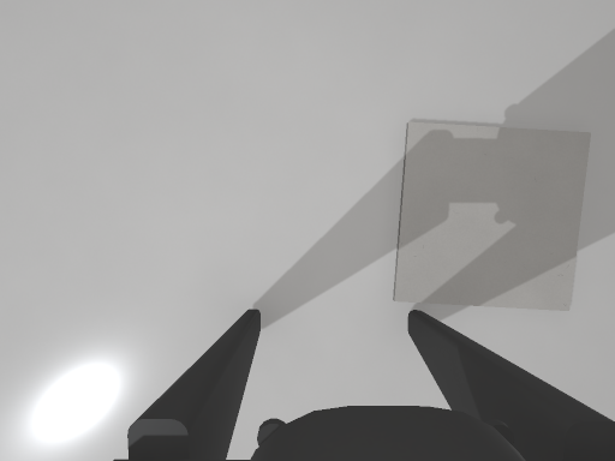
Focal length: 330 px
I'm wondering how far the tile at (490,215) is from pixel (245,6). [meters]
0.134m
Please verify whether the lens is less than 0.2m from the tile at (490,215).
yep
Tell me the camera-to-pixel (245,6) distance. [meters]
0.137m
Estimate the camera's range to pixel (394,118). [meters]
0.140m
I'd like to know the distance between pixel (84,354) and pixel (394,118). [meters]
0.170m
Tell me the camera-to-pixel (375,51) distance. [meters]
0.138m
